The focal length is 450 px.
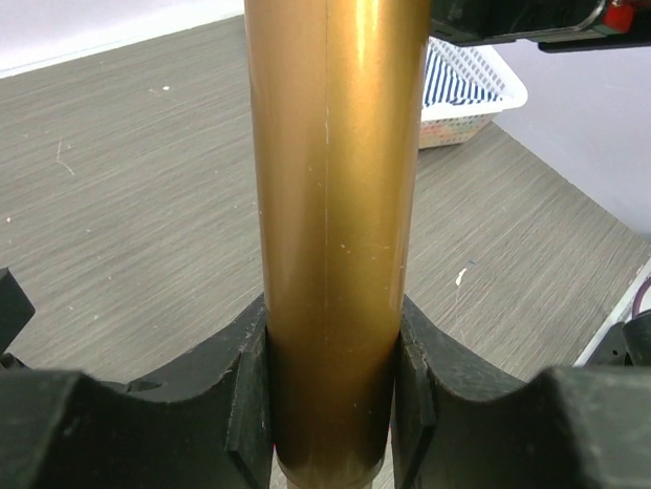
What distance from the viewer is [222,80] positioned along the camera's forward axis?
64.4 centimetres

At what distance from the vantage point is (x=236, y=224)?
50.9cm

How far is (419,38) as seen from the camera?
0.080 m

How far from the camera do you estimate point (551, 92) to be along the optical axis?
0.661m

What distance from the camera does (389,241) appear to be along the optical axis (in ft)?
0.302

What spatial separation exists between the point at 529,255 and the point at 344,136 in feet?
1.804

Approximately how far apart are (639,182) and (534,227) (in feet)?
0.622

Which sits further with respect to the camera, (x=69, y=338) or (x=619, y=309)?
(x=619, y=309)

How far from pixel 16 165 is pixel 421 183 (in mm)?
477

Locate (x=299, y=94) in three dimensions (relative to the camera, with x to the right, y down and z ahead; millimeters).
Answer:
(-4, -26, 78)

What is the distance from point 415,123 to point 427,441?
0.058m

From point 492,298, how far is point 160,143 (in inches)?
17.19

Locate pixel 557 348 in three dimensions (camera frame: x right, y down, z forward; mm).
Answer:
(259, 116, 494)

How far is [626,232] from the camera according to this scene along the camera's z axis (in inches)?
24.59

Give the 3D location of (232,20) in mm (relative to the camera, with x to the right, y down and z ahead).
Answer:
(-149, -360, 731)

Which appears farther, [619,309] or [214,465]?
[619,309]

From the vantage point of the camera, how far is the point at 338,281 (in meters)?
0.092

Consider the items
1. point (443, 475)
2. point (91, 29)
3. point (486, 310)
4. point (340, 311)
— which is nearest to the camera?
point (443, 475)

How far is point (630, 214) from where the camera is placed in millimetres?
664

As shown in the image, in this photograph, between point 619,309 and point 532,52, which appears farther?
point 532,52

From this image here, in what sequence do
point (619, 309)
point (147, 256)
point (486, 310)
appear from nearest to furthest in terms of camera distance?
point (147, 256), point (486, 310), point (619, 309)

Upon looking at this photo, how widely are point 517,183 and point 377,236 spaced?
0.617 m

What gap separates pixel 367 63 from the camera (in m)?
0.075
